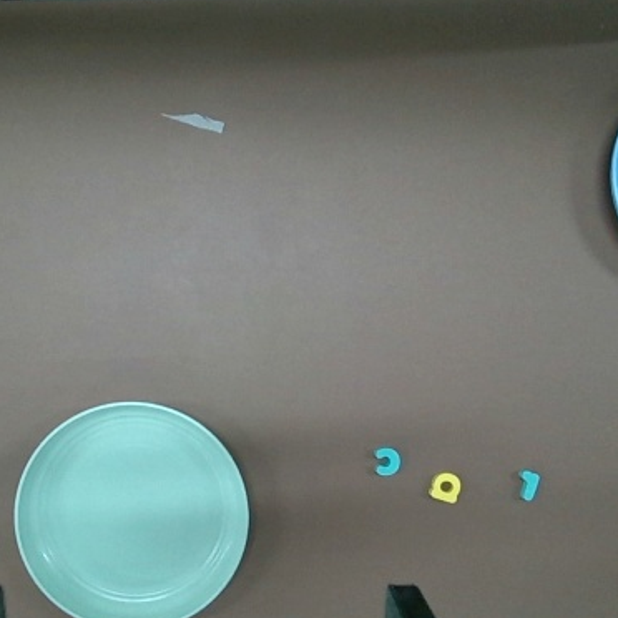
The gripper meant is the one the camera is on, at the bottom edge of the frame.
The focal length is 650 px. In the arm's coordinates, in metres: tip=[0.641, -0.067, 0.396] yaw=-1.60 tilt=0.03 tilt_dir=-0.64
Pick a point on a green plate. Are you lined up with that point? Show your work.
Green plate: at (130, 502)
Where the gripper would land: (218, 398)
Error right in the picture ~ -0.078 m
Error up in the picture ~ -0.090 m
Picture right, in the arm's axes = (cos(yaw), sin(yaw)) = (cos(-1.60), sin(-1.60)) = (-0.029, -1.000)
Picture up, in the arm's axes = (-sin(yaw), cos(yaw)) = (1.000, -0.029)
Move = error right * picture right + error up * picture up = -0.078 * (-0.029, -1.000) + (-0.090) * (1.000, -0.029) = (-0.088, 0.081) m
New position = tip + move = (0.641, -0.067) + (-0.088, 0.081) = (0.553, 0.014) m
Length of the move = sqrt((-0.088)**2 + 0.081**2) = 0.120 m
Lined up (within 0.02 m)? 0.120 >= 0.02, so no
